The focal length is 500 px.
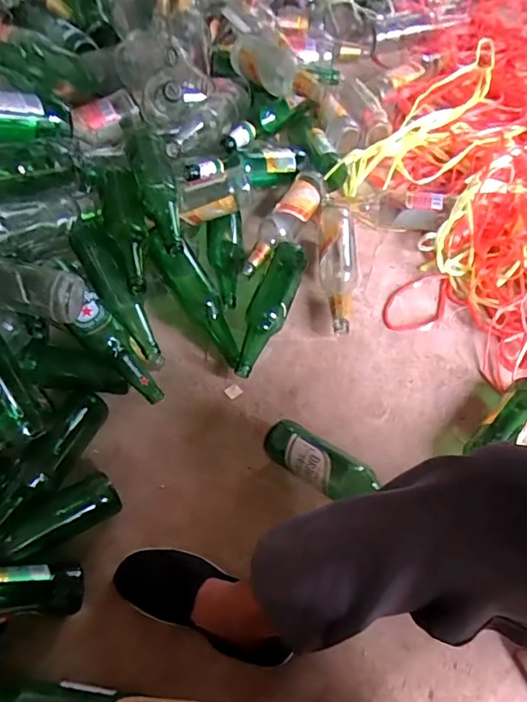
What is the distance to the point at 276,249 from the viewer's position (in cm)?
91.4

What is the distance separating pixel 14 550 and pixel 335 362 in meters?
0.546

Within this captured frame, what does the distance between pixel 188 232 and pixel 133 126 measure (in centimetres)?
19.0

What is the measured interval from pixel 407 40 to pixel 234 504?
3.850 ft

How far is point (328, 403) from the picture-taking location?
79.9cm

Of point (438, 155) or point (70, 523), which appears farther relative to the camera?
point (438, 155)

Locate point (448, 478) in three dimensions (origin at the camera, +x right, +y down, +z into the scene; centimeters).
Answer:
(12.8, 9.0, 33.2)

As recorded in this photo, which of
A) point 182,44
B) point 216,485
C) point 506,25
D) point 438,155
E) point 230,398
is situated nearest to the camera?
point 216,485

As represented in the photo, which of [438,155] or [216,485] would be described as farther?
[438,155]

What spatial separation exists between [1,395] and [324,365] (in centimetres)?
47.9

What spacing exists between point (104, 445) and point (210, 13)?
2.811 ft

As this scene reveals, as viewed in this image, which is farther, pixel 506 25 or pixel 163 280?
pixel 506 25

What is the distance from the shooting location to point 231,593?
1.824 feet

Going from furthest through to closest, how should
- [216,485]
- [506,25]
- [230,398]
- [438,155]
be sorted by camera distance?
[506,25]
[438,155]
[230,398]
[216,485]

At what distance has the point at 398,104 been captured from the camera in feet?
3.716

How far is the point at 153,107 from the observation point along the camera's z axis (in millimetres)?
894

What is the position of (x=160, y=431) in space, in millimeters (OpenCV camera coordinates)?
(-161, 131, 776)

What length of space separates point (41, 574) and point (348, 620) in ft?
1.314

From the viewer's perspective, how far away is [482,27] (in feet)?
4.241

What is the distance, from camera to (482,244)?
91.1cm

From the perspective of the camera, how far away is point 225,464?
748mm

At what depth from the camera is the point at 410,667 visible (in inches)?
23.58

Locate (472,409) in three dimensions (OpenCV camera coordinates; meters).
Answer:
(0.340, 0.099, 0.793)
